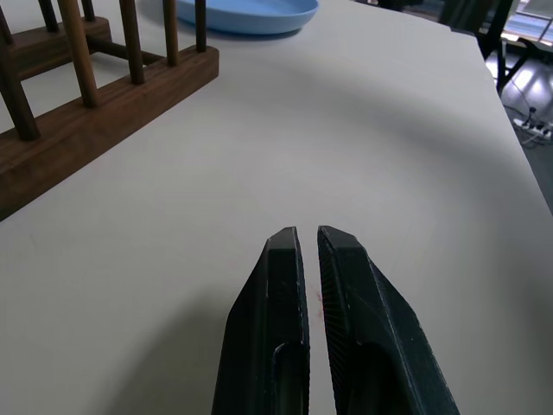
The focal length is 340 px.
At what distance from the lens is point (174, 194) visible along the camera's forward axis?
0.162m

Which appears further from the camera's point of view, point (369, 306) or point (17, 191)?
point (17, 191)

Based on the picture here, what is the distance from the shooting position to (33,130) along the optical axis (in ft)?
0.473

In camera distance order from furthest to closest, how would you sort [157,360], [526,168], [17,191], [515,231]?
[526,168]
[515,231]
[17,191]
[157,360]

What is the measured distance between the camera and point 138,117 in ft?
0.629

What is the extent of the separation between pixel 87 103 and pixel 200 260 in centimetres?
10.3

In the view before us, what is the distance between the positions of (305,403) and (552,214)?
0.210m

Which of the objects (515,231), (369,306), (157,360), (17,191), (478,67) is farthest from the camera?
(478,67)

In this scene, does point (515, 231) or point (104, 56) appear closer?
point (515, 231)

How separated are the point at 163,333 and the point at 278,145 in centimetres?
12.9

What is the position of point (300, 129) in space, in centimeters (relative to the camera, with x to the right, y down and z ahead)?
(1.5, -5.2, 22.3)

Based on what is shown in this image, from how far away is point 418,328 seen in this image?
6.5 cm

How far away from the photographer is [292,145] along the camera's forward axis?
8.17 inches

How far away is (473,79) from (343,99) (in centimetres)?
19.2

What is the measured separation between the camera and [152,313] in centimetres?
11.5

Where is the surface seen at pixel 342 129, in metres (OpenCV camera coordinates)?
(0.045, -0.054, 0.232)

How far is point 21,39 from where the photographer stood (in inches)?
8.72

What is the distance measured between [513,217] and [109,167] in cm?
21.9

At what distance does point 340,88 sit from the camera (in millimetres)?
285

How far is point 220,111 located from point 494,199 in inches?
7.00

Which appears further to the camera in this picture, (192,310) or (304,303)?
(192,310)

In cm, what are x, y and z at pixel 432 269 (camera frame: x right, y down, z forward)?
(6.9, 2.7, 15.0)

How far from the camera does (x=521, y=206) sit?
19.9 centimetres
